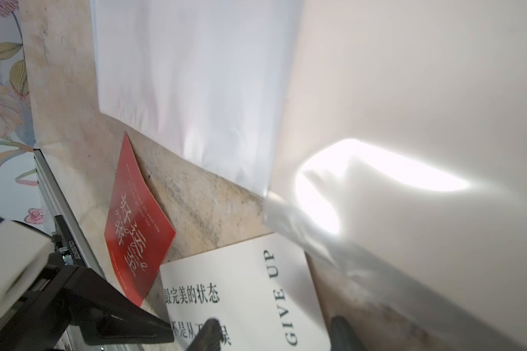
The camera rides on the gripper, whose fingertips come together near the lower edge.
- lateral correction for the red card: 11.0 cm left
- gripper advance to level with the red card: 11.0 cm
